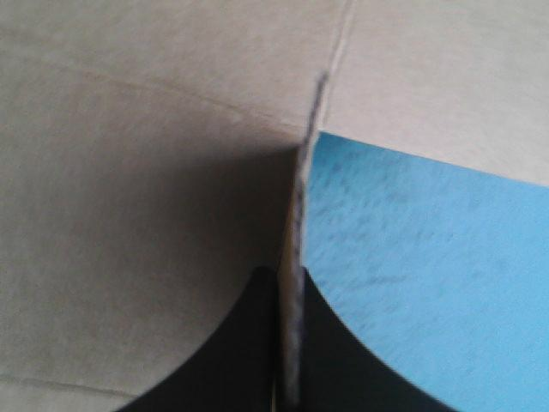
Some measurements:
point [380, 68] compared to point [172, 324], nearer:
point [172, 324]
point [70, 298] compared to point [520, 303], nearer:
point [70, 298]
